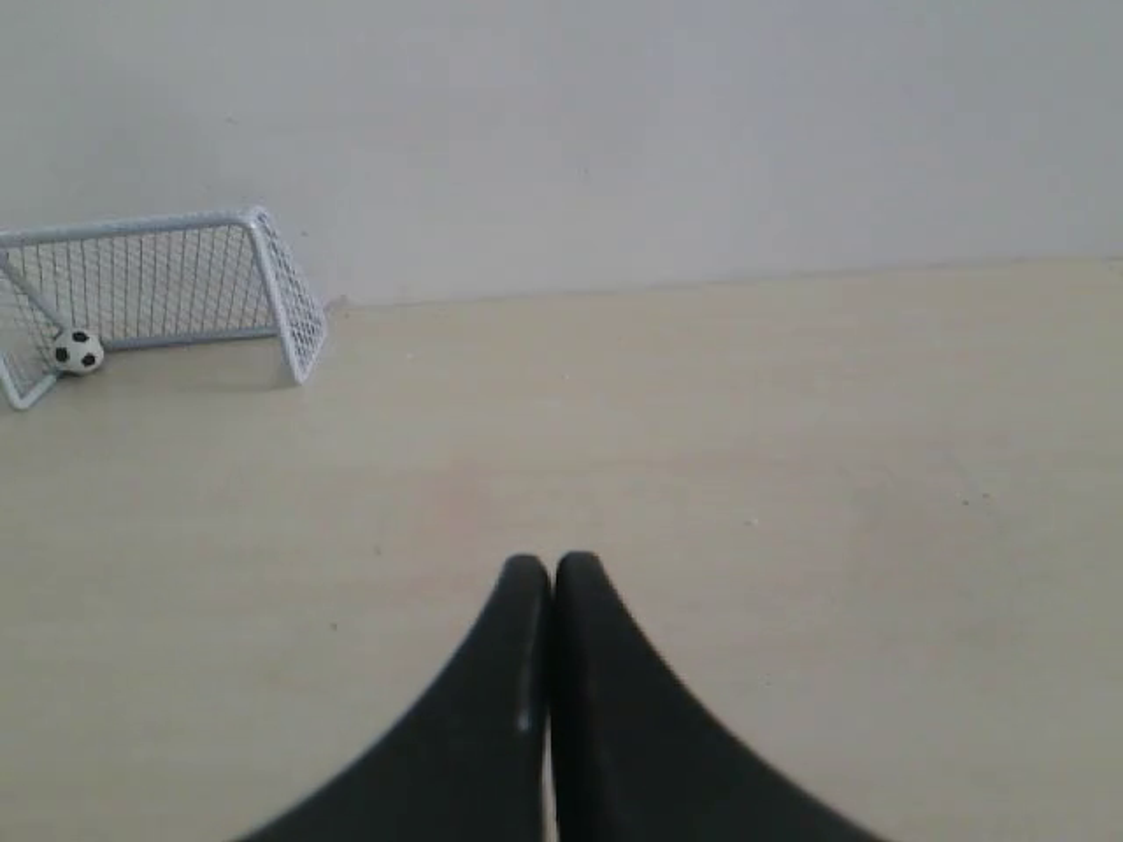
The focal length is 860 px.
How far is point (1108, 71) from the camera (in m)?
0.591
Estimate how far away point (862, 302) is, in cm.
63.5
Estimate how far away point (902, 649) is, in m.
0.355
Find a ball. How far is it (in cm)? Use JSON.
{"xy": [76, 351], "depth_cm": 63.9}
